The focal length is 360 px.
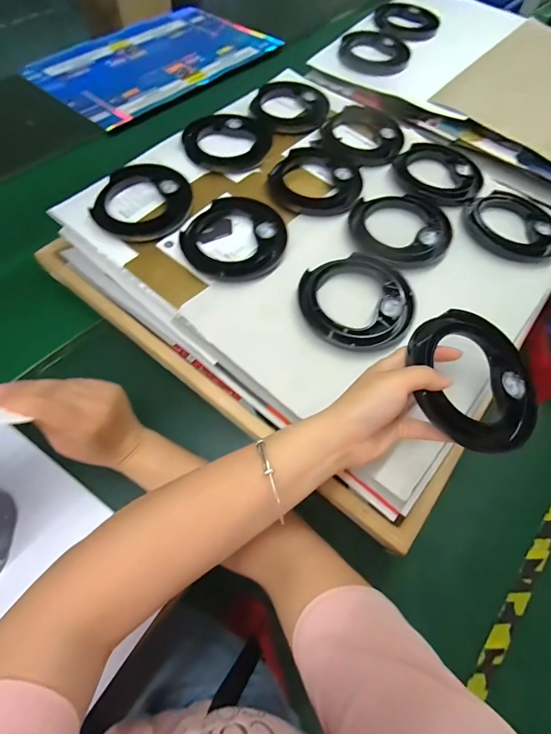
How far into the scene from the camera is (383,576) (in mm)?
1026

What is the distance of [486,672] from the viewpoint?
3.167 ft

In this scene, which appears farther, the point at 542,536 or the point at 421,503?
the point at 542,536

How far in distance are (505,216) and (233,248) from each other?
0.375 meters

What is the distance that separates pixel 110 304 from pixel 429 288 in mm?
410

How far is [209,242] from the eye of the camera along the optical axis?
463mm

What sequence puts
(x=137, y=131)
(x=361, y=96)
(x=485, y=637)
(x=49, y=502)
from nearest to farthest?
(x=49, y=502)
(x=361, y=96)
(x=137, y=131)
(x=485, y=637)

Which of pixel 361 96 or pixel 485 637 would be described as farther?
pixel 485 637

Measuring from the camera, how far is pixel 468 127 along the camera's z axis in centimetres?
61.2

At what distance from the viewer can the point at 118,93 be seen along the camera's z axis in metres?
0.815

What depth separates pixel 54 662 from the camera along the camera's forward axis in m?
0.190

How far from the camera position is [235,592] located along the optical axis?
1.805 feet

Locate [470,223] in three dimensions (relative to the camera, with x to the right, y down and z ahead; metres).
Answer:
(0.262, -0.192, 0.483)

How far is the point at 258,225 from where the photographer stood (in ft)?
1.507

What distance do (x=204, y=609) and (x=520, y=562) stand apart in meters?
1.001

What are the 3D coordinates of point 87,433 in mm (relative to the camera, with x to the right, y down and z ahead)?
(-168, 60, 322)

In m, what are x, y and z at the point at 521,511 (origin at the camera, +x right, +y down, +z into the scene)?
(0.777, 0.458, 1.139)

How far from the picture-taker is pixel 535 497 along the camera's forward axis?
1.164 meters

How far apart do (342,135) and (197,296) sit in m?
0.373

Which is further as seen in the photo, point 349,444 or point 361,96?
point 361,96

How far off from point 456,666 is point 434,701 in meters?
1.037

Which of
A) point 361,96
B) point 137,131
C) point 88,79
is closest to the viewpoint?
point 361,96

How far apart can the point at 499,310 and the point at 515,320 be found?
2.2 cm
